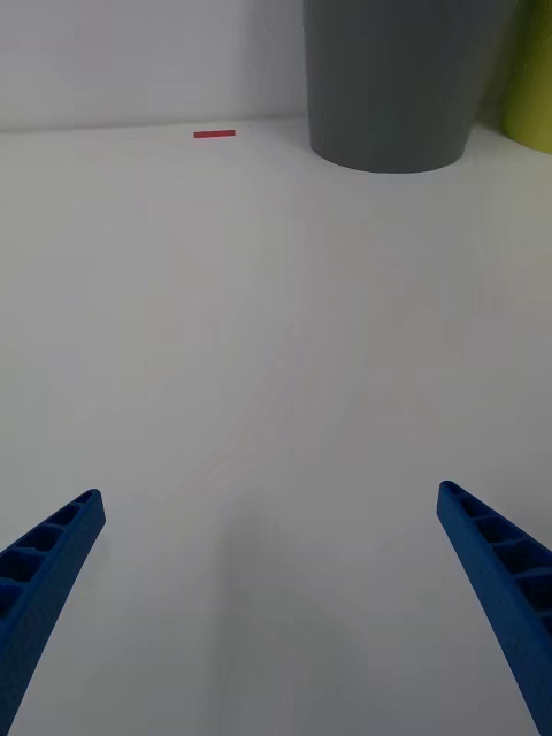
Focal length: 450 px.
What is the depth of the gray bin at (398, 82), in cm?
39.2
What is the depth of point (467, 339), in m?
0.254
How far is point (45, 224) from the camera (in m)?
0.355
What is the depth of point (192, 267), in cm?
31.0
